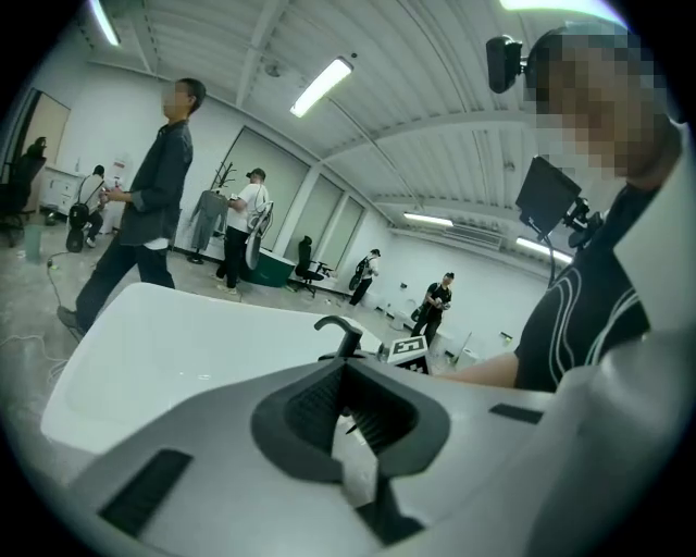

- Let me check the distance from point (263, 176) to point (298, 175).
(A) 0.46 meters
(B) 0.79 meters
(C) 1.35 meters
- C
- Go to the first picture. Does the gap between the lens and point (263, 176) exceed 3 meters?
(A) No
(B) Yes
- A
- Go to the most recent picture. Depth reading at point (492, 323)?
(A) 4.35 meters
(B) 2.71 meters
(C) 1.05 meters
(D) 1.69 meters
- B
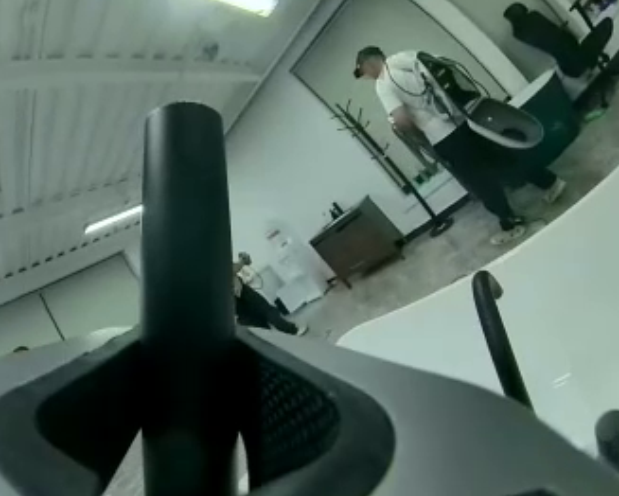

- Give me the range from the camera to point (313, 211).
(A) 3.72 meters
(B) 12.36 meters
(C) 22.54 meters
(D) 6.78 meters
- A
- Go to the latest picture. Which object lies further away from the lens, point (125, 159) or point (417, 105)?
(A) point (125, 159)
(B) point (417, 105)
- A
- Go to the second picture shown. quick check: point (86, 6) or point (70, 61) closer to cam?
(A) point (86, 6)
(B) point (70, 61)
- A
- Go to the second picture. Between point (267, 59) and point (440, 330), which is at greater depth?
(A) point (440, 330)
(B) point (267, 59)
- B
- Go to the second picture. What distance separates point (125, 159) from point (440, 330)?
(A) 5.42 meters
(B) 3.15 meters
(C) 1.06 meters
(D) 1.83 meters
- B
